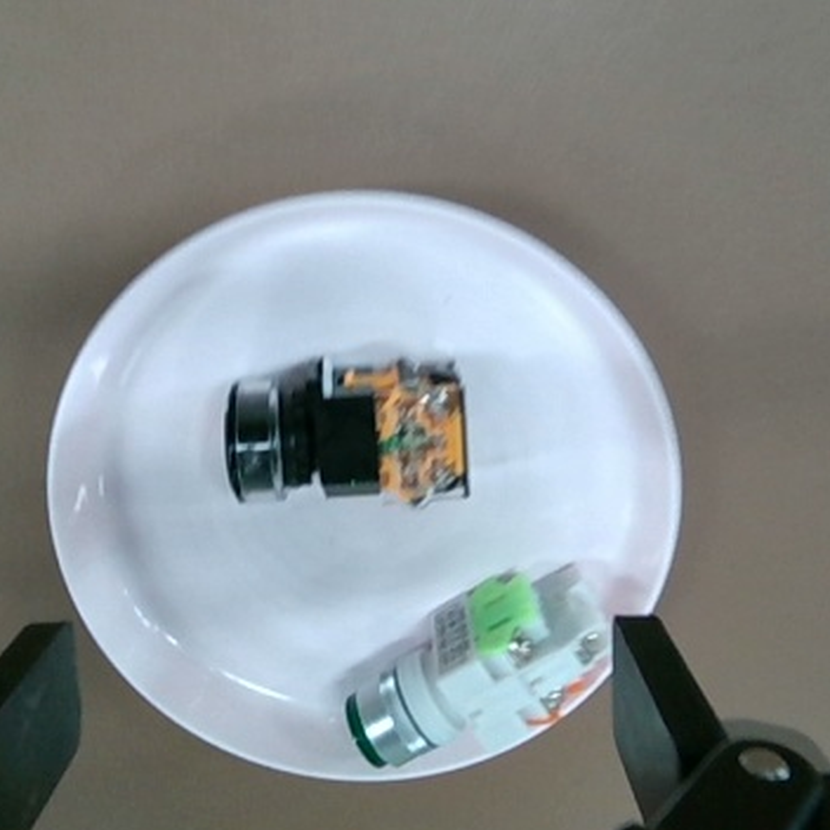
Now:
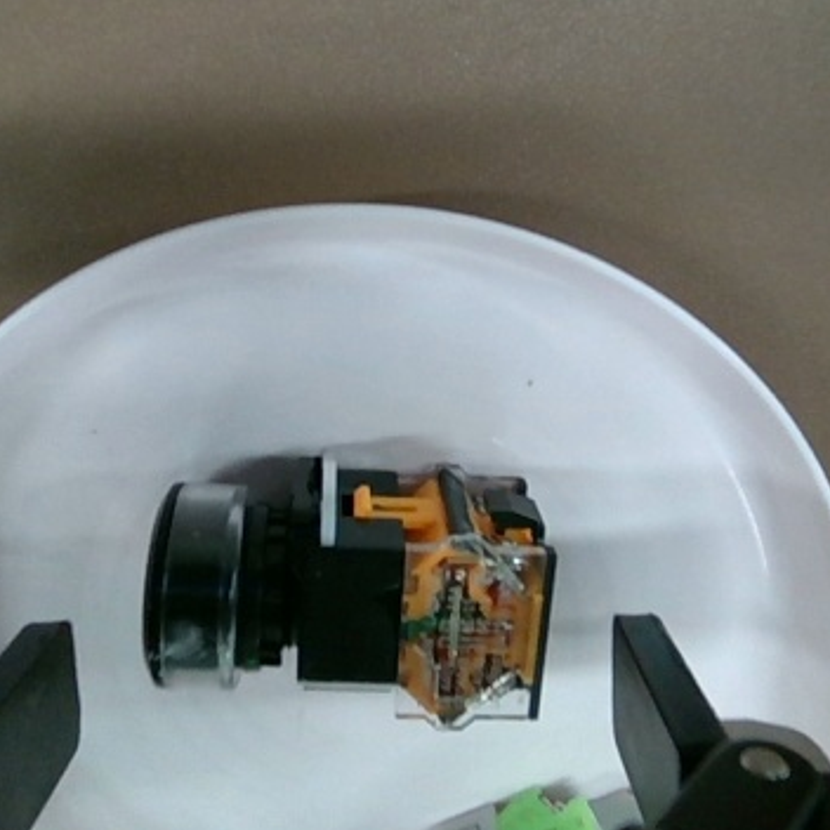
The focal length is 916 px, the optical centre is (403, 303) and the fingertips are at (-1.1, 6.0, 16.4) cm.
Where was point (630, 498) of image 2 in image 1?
[521, 365]
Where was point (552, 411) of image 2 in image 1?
[466, 316]
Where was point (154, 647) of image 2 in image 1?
[235, 479]
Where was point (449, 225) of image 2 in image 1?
[382, 203]
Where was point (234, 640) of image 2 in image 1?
[281, 470]
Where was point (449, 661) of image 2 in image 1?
[410, 465]
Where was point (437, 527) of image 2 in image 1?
[394, 384]
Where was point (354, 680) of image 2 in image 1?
[354, 481]
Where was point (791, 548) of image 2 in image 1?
[621, 383]
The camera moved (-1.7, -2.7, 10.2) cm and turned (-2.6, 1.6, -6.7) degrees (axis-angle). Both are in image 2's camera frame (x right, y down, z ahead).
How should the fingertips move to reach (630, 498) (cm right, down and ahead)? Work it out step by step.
In image 1: (521, 365)
Lens distortion: small
Corrected for the turn = (521, 365) rotated by (2.6, -1.6, 6.7) degrees = (489, 335)
Disparity in y = 335 - 498 = -163 px
Pixels from centre = 335 - 303 = 32 px
Depth = (focal length × move down - pixels from centre × move ahead) / disparity = (916 × (-2.7) - 32 × 10.2) / (-163) = (-2473.2 - 326.4) / (-163) = -2799.6 / (-163) = 17.2 cm
Right of the camera = (x - centre x) × depth / focal length = (630 - 403) × 17.2 / 916 = 4.3 cm
Down from the camera = (y - centre y) × depth / focal length = (498 - 303) × 17.2 / 916 = 3.7 cm
Offset = (right, down, depth) - fingertips = (4.3, 3.7, 17.2) - (-1.1, 6.0, 16.4) = (5.4, -2.3, 0.8) cm
Would closing now pinch that exact spot? no
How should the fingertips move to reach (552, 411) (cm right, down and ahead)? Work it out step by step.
In image 1: (466, 316)
Lens distortion: small
Corrected for the turn = (466, 316) rotated by (2.6, -1.6, 6.7) degrees = (441, 280)
Disparity in y = 280 - 411 = -131 px
Pixels from centre = 280 - 303 = -23 px
Depth = (focal length × move down - pixels from centre × move ahead) / disparity = (916 × (-2.7) - (-23) × 10.2) / (-131) = (-2473.2 - (-234.6)) / (-131) = -2238.6 / (-131) = 17.1 cm
Right of the camera = (x - centre x) × depth / focal length = (552 - 403) × 17.1 / 916 = 2.8 cm
Down from the camera = (y - centre y) × depth / focal length = (411 - 303) × 17.1 / 916 = 2.0 cm
Offset = (right, down, depth) - fingertips = (2.8, 2.0, 17.1) - (-1.1, 6.0, 16.4) = (3.9, -4.0, 0.7) cm
Would closing now pinch that exact spot? no
